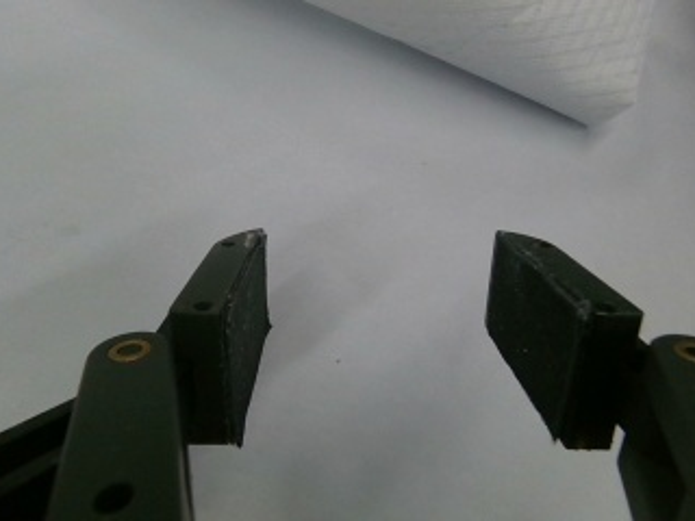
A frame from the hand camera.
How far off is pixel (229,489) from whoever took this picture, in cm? Approx. 11.6 cm.
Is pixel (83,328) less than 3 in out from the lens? No.
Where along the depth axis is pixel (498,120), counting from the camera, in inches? Approx. 7.2 in.
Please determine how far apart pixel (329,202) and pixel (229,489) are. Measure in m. Approx. 0.086 m.
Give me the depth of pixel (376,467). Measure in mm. Approx. 128 mm.
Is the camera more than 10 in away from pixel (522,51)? No.
